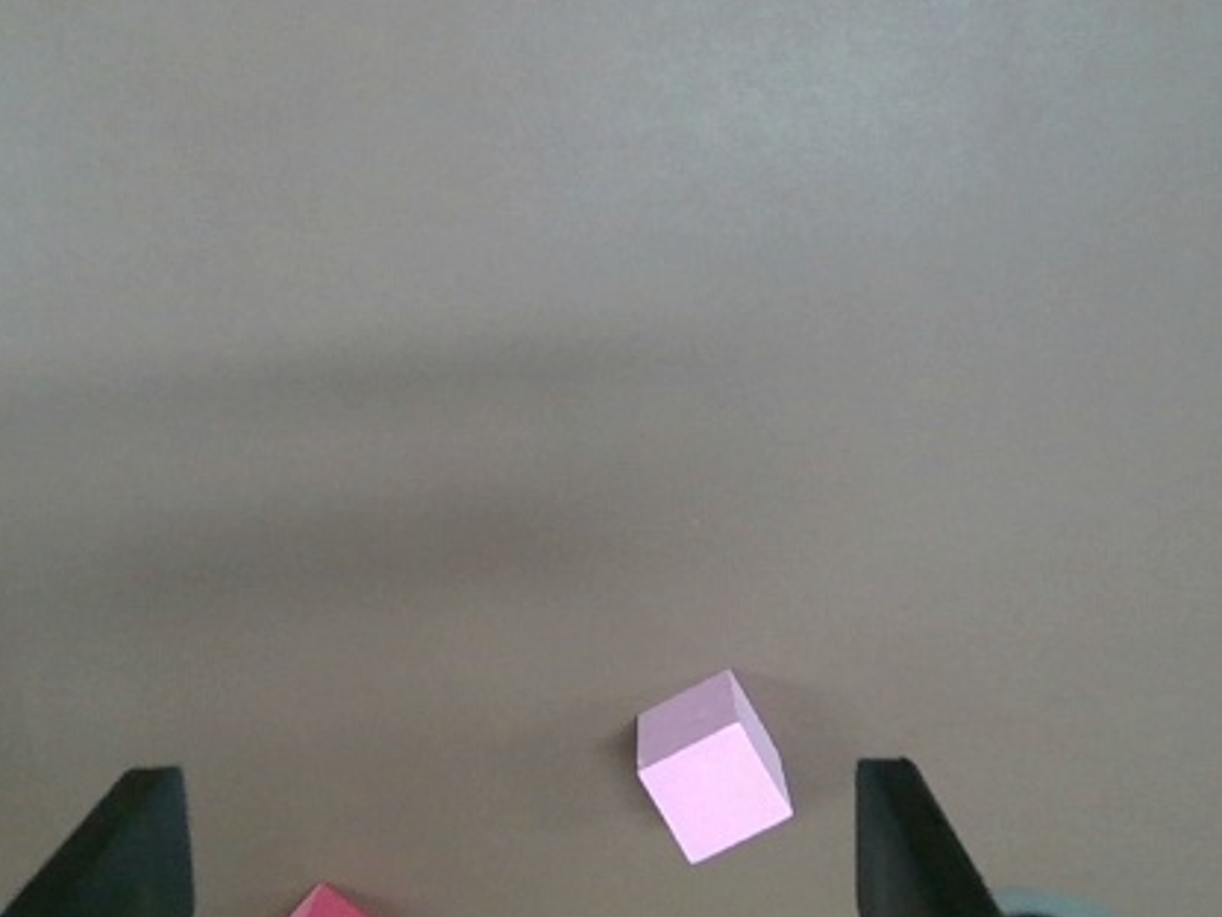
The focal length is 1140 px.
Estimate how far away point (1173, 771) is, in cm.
63.6
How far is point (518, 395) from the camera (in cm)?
61.5
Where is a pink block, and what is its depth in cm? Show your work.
Position in the image: (706, 753)
Opposite edges: (676, 698), (745, 838)
Span in pixels = sqrt((745 - 676)**2 + (838 - 698)**2) = 156 px
Actual span ~ 7.9 cm
Distance from the camera = focal length * actual span / span in pixels = 1140 * 7.9 / 156 = 57.7 cm
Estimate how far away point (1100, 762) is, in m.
0.64
